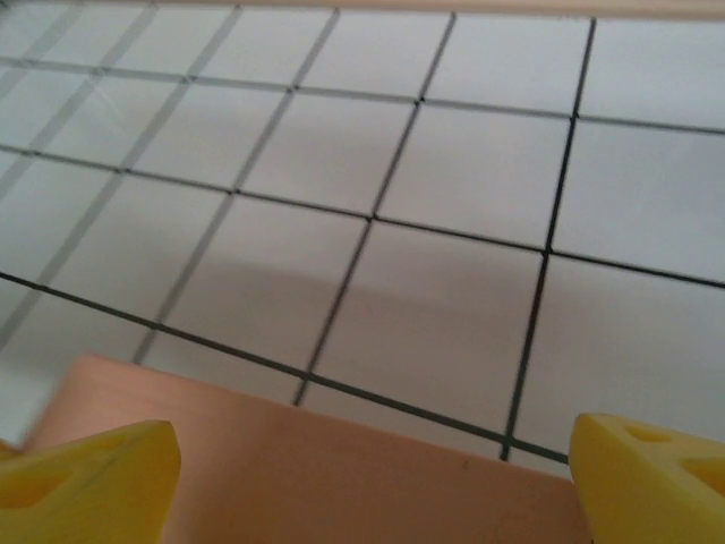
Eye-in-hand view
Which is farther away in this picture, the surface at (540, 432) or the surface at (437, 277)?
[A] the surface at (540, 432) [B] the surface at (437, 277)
[B]
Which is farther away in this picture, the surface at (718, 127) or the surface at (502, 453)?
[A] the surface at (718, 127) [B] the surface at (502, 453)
[A]
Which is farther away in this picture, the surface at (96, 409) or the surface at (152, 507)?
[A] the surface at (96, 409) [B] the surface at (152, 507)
[A]
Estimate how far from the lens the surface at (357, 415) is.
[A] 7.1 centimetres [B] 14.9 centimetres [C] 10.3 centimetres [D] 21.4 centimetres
[D]
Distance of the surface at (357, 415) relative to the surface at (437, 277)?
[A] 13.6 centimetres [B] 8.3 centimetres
[B]
